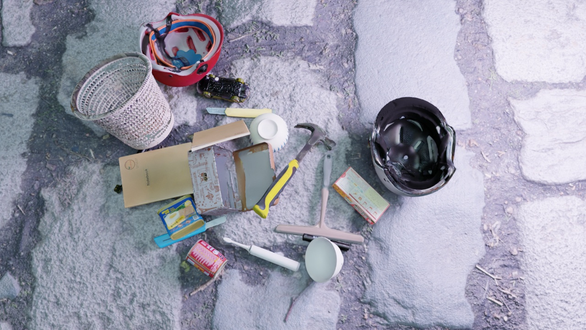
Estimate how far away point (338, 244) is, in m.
1.15
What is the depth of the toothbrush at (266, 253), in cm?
114.2
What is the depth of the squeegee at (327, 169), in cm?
118.1
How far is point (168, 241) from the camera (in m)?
1.15
